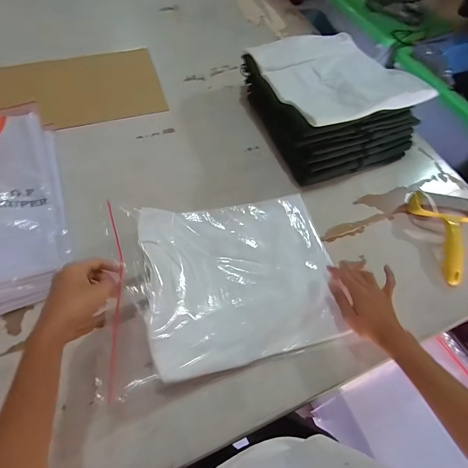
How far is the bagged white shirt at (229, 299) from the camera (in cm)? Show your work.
Opposite edges: (110, 330), (350, 330)
True span ≈ 38.0 cm
Span in the image = 350 - 110 = 240 px
Focal length ≈ 290 px
Distance from the camera = focal length · true span / span in the image = 290 · 38.0 / 240 = 45.9 cm
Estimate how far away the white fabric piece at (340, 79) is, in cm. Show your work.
Opposite edges: (245, 49), (437, 96)
True span ≈ 40.5 cm
Span in the image = √((437 - 245)² + (96 - 49)²) = 198 px
Distance from the camera = focal length · true span / span in the image = 290 · 40.5 / 198 = 59.3 cm
